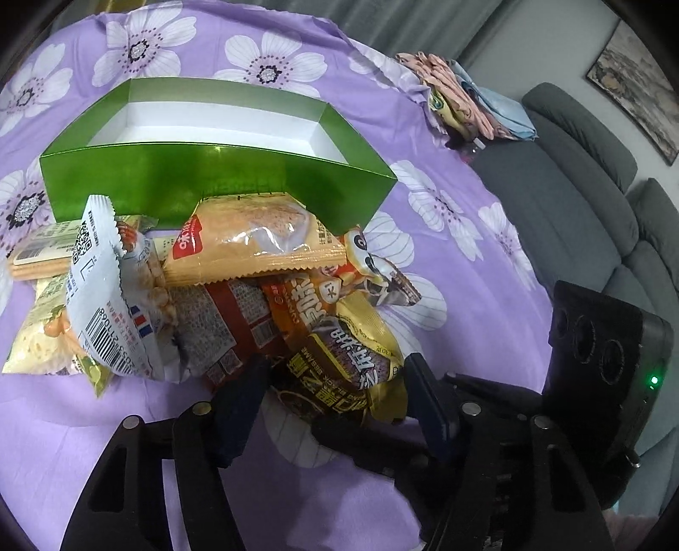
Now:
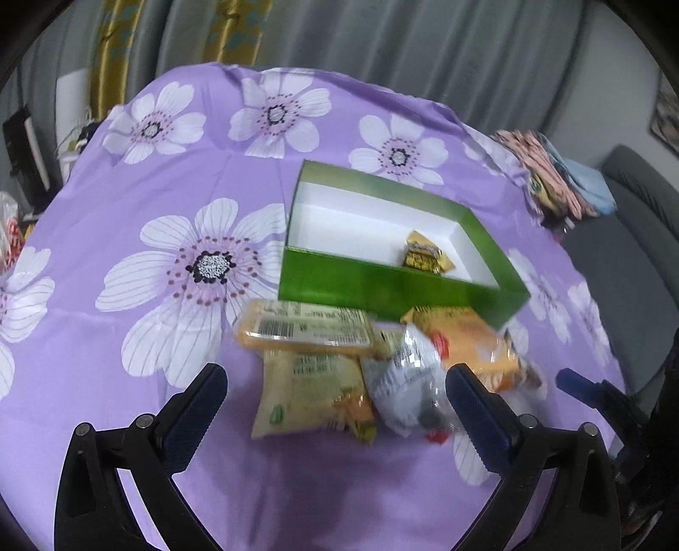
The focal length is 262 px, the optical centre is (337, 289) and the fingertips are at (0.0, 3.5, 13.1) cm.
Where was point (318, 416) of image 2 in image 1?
[36, 348]
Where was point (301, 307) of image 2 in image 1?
[70, 224]
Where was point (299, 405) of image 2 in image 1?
[22, 335]
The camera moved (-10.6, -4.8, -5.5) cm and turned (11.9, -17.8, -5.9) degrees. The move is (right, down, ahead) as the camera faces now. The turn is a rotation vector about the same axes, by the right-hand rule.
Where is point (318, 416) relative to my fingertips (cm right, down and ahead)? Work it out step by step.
Match in image 1: (36, 348)
Lens distortion: too large to triangulate
Estimated depth ≈ 14.2 cm
Right of the camera ≈ -1.1 cm
Down from the camera ≈ 7.6 cm
From the fingertips = (right, down, depth) − fingertips = (-1.1, 7.6, 14.2) − (0.0, 3.5, 13.1) = (-1.1, 4.1, 1.1) cm
Would the fingertips close on that exact spot? no
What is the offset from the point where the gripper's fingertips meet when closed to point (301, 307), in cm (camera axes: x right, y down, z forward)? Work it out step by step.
Match in image 1: (70, 224)
Lens distortion: too large to triangulate
Estimated depth ≈ 21.3 cm
Right of the camera = (x − centre x) × depth ÷ focal length = (301 − 337) × 21.3 ÷ 262 = -2.9 cm
Down from the camera = (y − centre y) × depth ÷ focal length = (307 − 289) × 21.3 ÷ 262 = 1.5 cm
From the fingertips = (right, down, depth) − fingertips = (-2.9, 1.5, 21.3) − (0.0, 3.5, 13.1) = (-2.9, -2.0, 8.2) cm
Would the fingertips close on that exact spot? no
